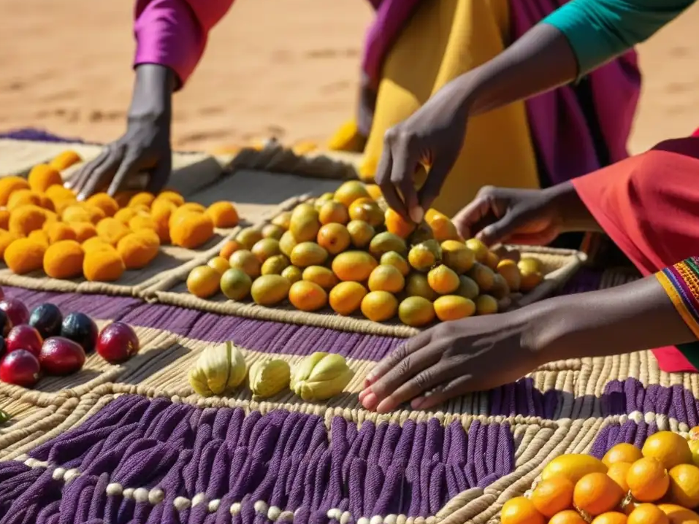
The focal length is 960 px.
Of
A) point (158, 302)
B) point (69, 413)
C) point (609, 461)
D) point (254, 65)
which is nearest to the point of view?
point (609, 461)

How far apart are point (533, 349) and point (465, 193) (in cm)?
123

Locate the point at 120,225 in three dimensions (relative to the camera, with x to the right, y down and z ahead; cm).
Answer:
(-66, -11, 276)

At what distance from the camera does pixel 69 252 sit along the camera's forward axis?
8.38ft

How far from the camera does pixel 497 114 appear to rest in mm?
2872

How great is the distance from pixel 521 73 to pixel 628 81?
3.29 feet

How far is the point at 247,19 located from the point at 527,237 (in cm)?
809

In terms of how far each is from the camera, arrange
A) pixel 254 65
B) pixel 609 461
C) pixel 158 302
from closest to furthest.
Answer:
1. pixel 609 461
2. pixel 158 302
3. pixel 254 65

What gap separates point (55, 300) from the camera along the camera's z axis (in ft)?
8.19

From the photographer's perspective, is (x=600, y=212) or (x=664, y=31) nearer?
(x=600, y=212)

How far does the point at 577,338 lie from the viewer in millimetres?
1723

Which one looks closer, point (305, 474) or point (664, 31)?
point (305, 474)

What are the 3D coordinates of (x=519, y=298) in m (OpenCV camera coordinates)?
(0.43, 0.09, 2.40)

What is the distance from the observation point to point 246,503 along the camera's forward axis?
156 cm

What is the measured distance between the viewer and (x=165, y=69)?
10.4 ft

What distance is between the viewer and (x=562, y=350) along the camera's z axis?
173cm

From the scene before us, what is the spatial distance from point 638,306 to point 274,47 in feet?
24.2

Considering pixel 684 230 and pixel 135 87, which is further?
pixel 135 87

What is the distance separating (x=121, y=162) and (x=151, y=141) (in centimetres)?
12

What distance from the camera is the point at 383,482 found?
163cm

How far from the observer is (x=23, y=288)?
2561mm

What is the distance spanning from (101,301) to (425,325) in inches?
33.4

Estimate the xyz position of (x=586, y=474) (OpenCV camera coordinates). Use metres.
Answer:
(0.36, 0.32, 1.46)
